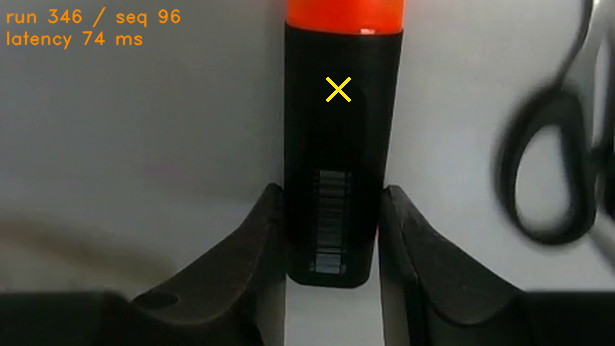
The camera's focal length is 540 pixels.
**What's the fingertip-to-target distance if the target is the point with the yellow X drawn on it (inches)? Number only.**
1.6

